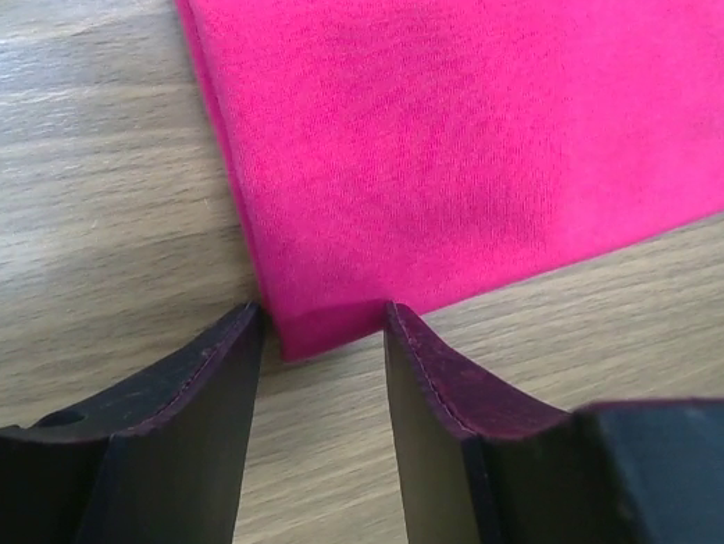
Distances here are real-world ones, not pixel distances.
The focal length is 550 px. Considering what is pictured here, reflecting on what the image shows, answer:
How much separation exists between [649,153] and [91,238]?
15.5 cm

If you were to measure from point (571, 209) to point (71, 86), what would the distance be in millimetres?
134

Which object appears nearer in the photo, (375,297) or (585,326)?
(375,297)

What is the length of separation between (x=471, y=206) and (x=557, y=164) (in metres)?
0.03

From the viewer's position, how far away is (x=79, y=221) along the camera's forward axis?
0.13 metres

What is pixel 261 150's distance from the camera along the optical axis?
5.08 inches

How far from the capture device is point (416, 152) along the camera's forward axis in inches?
5.54

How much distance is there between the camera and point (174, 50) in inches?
4.75

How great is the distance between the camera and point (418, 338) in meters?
0.12

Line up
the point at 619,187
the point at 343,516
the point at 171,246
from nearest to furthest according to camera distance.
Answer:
1. the point at 171,246
2. the point at 619,187
3. the point at 343,516

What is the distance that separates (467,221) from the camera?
5.93 inches

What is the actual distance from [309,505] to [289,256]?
3.56 inches

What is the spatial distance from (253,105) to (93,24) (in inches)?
1.49

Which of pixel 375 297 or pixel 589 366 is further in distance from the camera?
pixel 589 366

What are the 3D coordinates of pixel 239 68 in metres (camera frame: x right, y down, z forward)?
(-0.028, -0.046, 0.121)

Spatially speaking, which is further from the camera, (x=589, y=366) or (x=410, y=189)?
(x=589, y=366)

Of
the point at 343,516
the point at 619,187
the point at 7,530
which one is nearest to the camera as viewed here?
the point at 7,530

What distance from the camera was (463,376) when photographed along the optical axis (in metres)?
0.09

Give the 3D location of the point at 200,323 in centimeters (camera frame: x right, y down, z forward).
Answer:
(-4.4, 1.4, 14.6)

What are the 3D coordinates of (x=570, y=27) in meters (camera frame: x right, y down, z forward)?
(0.055, -0.064, 0.142)

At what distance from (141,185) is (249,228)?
0.091ft

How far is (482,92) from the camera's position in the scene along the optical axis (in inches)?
5.52

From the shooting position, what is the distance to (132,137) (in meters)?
0.12
